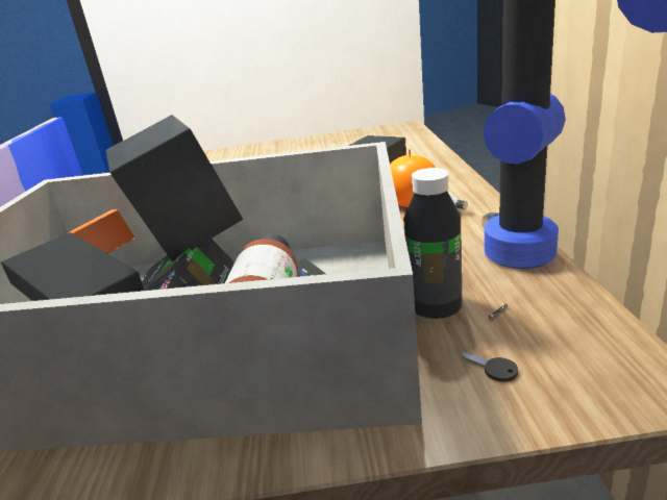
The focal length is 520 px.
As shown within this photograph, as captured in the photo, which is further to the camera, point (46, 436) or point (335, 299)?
point (46, 436)

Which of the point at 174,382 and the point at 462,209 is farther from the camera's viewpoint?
the point at 462,209

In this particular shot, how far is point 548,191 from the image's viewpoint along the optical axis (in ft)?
3.75

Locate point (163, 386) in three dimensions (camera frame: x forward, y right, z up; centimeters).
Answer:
(35.2, -11.6, -9.3)

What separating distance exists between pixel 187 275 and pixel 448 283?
0.22 meters

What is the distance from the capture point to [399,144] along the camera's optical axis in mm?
760

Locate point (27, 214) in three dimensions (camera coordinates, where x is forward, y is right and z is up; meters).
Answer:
(0.559, -0.330, 0.039)

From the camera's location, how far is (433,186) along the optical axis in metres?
0.42

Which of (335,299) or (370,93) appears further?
(370,93)

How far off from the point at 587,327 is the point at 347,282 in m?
0.24

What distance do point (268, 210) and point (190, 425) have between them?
0.29m

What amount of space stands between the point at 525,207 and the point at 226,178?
324 millimetres

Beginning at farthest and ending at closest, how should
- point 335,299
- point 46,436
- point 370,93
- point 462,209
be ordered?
point 370,93
point 462,209
point 46,436
point 335,299

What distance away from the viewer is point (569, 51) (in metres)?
0.97

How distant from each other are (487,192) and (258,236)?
328 millimetres

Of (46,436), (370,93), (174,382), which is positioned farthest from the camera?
(370,93)

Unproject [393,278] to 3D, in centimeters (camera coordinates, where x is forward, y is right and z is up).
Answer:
(30.8, 3.6, -1.7)

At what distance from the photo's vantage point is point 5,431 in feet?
1.24

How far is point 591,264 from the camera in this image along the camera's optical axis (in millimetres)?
1005

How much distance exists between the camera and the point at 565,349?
0.41 metres

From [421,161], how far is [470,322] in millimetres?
281

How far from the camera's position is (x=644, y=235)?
2.714 ft

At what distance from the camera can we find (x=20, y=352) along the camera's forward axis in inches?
13.51
